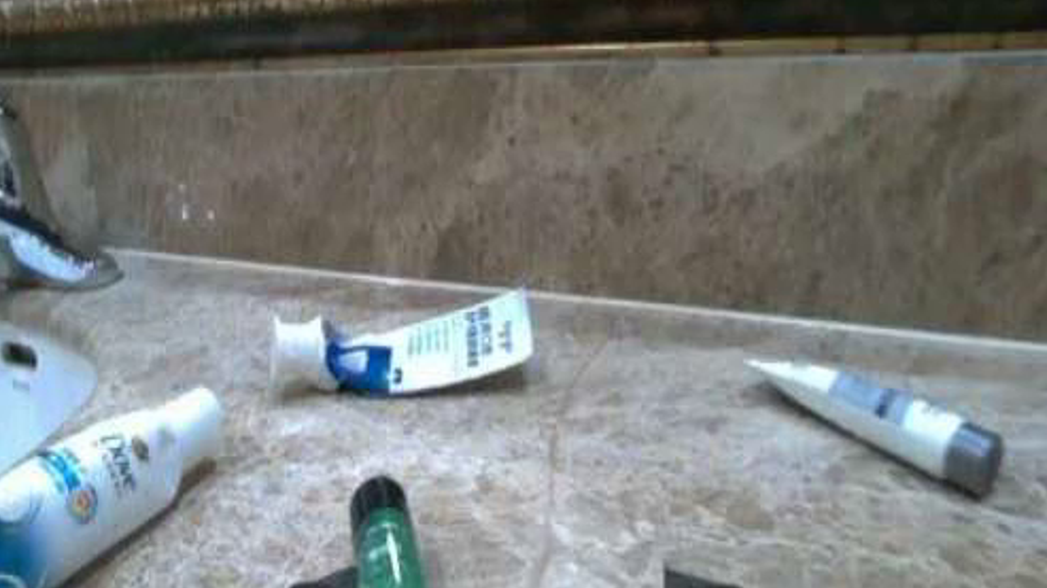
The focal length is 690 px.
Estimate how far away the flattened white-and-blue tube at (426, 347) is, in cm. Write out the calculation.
True span: about 15.1 cm
Edges: (271, 366), (530, 335)
Apparent span = sqrt((530 - 271)^2 + (366 - 335)^2) = 261 px
Depth = focal length * true span / apparent span = 690 * 15.1 / 261 = 39.9 cm
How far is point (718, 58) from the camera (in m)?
0.422
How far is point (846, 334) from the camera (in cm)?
42.5
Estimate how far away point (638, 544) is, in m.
0.283
